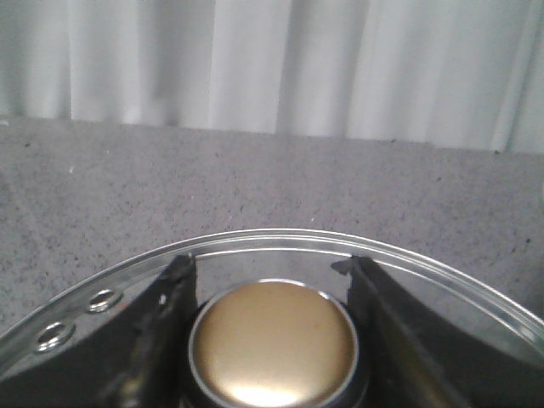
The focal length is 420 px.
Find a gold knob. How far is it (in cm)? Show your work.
Pixel: (272, 344)
Endpoints: (188, 343), (359, 343)
Size in the image = 359 - 188 = 171 px
Real size ≈ 3.8 cm
Depth = focal length × real size / size in the image = 420 × 3.8 / 171 = 9.3 cm
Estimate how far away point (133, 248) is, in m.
0.331
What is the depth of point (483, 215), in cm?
40.0
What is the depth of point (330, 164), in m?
0.484
